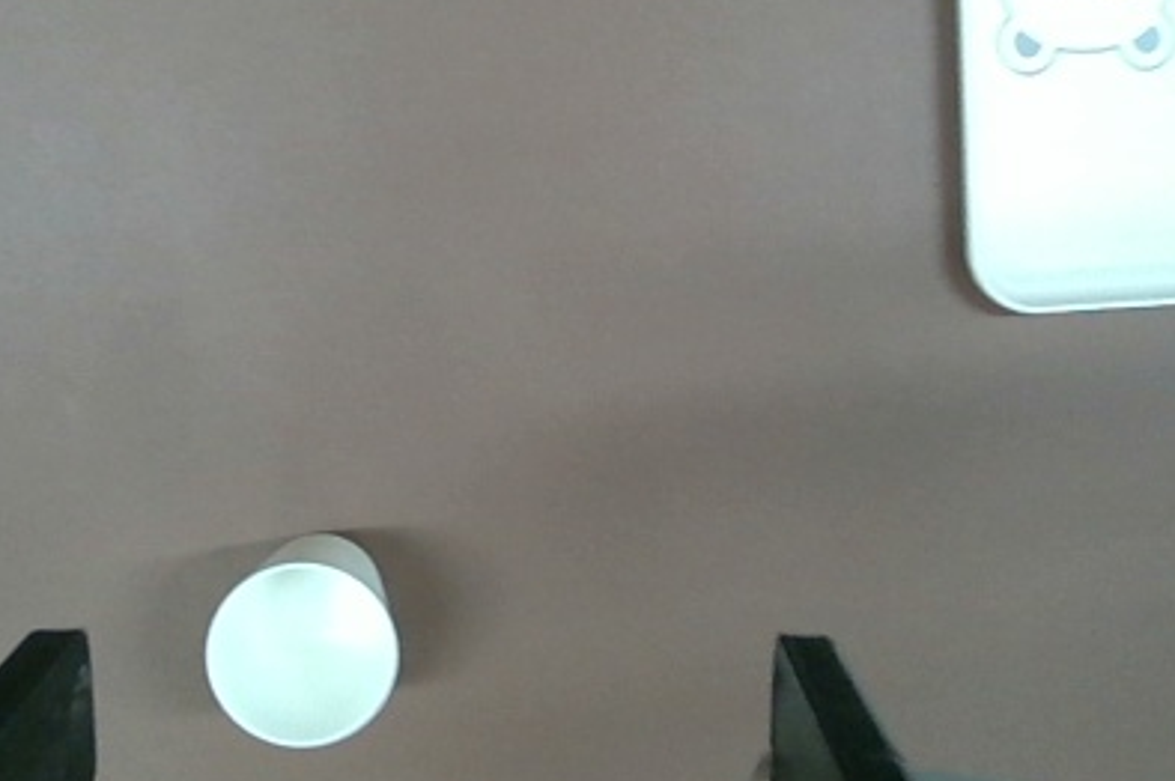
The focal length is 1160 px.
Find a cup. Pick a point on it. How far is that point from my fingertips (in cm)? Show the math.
Where the fingertips would meet: pixel (432, 697), depth ≈ 16.4 cm
Cup: pixel (299, 645), depth ≈ 47.3 cm
Ahead = object depth - fingertip depth = 47.3 - 16.4 = 30.9 cm
Right of the fingertips ≈ -7.4 cm
Down from the fingertips ≈ 9.6 cm
Distance = sqrt(ahead^2 + right^2 + down^2) = sqrt(30.9^2 + (-7.4)^2 + 9.6^2) = 33.2 cm
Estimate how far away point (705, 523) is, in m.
0.565
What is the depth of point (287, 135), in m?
0.545
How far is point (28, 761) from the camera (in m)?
0.131
